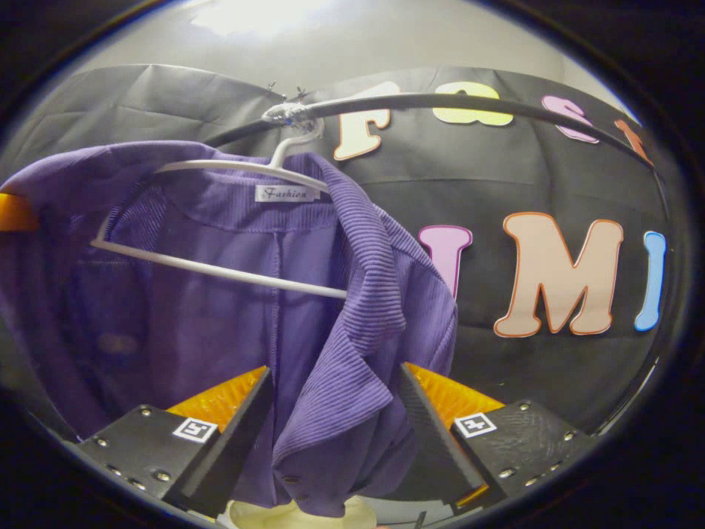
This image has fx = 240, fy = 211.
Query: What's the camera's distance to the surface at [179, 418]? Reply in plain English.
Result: Roughly 2.0 in from the viewpoint.
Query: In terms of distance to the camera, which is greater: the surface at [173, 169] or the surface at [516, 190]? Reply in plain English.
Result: My answer is the surface at [516, 190].
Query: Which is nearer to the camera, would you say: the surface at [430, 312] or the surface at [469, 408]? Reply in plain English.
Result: The surface at [469, 408] is closer.
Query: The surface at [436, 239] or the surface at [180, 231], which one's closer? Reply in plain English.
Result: The surface at [180, 231] sits closer.
